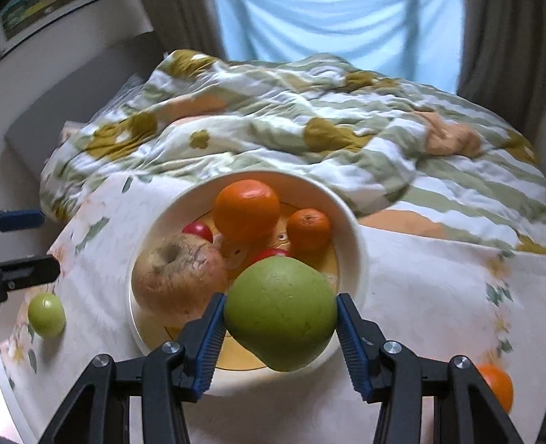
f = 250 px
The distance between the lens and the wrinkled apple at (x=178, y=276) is 14.2 centimeters.
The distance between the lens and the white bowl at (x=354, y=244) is 17.8 centimeters.
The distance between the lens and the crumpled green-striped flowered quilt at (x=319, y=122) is 58.2 centimeters.
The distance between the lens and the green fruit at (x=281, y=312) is 8.9 centimeters.
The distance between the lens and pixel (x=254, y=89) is 75.9 centimeters.
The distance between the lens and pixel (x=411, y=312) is 16.5 centimeters.
